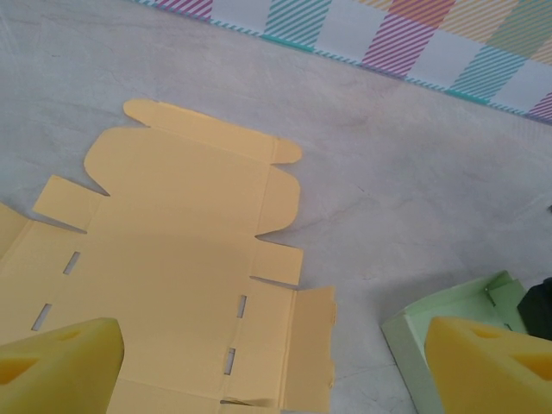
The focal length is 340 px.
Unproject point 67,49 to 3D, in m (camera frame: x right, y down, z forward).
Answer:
(-0.246, -0.192, 0.406)

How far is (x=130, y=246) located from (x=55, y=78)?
0.23 metres

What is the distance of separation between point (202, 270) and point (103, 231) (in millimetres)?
93

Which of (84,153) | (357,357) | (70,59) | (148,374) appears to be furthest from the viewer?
(70,59)

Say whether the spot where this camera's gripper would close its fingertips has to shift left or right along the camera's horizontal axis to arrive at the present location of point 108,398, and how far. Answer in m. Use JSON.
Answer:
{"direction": "left", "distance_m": 0.043}

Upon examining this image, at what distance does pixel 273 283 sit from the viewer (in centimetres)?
30.9

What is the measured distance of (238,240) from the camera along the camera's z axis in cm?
32.3

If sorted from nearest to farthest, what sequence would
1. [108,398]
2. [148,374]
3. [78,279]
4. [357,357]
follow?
[108,398], [148,374], [78,279], [357,357]

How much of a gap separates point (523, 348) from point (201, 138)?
35.3 centimetres

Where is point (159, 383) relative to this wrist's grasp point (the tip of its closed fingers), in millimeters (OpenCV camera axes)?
(-81, 92, 151)

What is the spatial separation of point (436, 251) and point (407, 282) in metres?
0.06

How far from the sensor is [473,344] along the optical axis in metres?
0.07

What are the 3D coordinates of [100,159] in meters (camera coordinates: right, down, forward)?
(-0.167, -0.048, 0.330)

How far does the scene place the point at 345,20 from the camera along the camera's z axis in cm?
52.8

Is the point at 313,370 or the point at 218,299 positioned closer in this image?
the point at 313,370

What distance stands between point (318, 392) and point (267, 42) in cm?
48.3

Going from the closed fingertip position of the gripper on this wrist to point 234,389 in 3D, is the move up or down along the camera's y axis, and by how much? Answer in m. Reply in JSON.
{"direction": "down", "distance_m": 0.101}

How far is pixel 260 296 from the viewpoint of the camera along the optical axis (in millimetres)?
300

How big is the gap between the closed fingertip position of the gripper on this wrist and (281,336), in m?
0.20

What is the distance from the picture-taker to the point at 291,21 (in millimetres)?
534

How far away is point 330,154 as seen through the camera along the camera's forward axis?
0.42 meters

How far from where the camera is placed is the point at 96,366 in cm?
8.1

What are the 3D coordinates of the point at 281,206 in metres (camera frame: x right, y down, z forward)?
(0.011, -0.002, 0.357)

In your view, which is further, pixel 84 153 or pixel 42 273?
pixel 84 153

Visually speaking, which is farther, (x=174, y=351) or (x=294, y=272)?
(x=294, y=272)

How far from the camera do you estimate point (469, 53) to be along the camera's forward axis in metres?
0.56

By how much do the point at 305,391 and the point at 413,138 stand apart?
0.38 meters
